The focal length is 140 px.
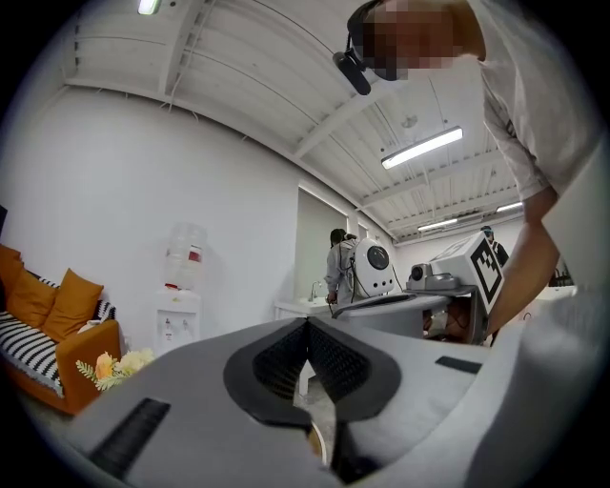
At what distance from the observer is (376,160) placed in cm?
212.6

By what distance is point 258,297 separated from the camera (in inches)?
54.73

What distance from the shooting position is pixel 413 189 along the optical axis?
2.350 metres

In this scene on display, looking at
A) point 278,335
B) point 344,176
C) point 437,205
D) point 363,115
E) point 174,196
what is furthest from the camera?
point 437,205

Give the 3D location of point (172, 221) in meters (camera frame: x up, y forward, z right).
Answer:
(0.197, 0.972, -1.157)

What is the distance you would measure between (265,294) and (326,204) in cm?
200.2

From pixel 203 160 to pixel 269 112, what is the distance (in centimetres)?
105.9

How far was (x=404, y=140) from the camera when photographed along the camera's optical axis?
1653 millimetres

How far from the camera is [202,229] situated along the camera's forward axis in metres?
0.959

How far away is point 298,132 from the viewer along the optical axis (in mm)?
1775

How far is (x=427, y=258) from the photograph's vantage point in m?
4.025

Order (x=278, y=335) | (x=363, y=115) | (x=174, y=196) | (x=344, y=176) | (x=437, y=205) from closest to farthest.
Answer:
(x=278, y=335) < (x=174, y=196) < (x=363, y=115) < (x=344, y=176) < (x=437, y=205)

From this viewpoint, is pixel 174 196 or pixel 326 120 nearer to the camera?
pixel 174 196

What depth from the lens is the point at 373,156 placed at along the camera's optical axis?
2.060m

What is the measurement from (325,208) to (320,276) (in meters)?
1.292

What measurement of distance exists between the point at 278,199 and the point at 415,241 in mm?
5003

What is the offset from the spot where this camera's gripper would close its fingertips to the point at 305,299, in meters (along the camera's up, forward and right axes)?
(-0.637, 1.607, -0.012)

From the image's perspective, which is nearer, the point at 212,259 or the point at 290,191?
the point at 212,259

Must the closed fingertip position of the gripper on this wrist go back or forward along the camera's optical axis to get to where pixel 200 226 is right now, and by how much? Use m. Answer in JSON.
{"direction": "forward", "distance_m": 0.834}

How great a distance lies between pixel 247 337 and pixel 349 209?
3299 mm

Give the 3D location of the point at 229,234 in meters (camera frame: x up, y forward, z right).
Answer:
(0.092, 1.319, -0.755)

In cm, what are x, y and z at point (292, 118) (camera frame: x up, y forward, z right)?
(169.2, 156.5, -18.4)

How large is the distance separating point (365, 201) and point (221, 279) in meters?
3.103

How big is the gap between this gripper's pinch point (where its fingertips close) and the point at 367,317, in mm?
44

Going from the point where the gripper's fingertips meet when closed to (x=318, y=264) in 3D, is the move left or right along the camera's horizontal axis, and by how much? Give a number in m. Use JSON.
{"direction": "right", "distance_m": 0.195}

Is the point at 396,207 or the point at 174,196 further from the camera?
the point at 396,207

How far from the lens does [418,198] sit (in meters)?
2.910
